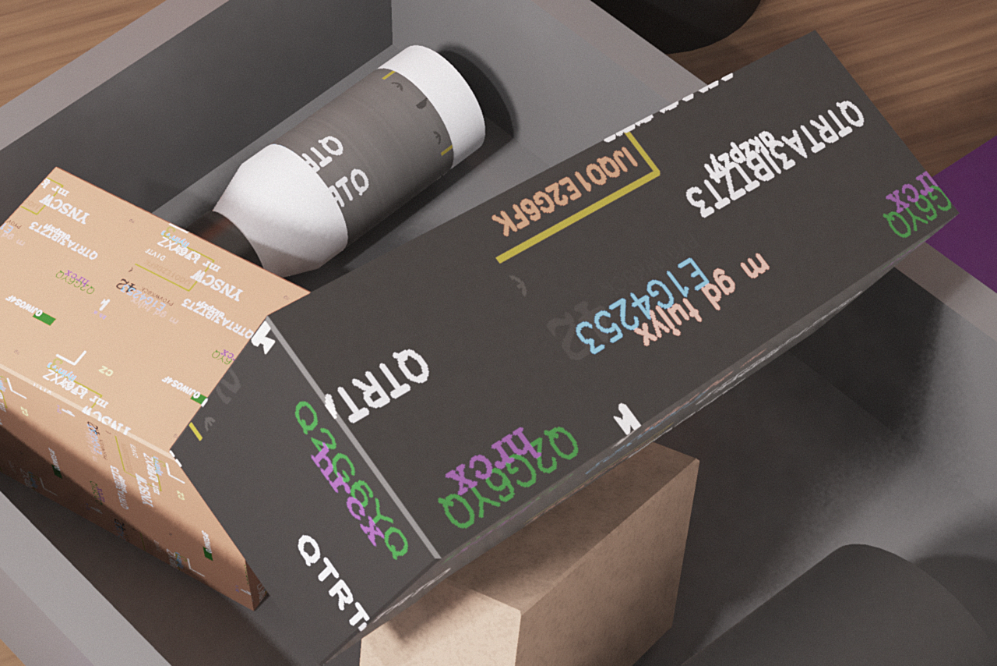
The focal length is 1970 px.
**Question:** Quick one: point (x=183, y=564) or the box at pixel (x=561, y=580), which is farther out from the camera?
**Answer:** Point (x=183, y=564) is further.

**Question:** What distance separates the bottle at pixel (x=347, y=165) from the camera?
**Answer:** 63.8 cm from the camera.

**Question:** Is point (x=812, y=363) more distant from the camera than 30 cm? Answer yes or no.
**Answer:** yes

**Question:** I'd like the distance from the camera to point (x=666, y=50).
**Answer:** About 72.6 cm.

**Question:** I'd like the distance from the camera to point (x=379, y=34).
**Answer:** Roughly 71.1 cm.

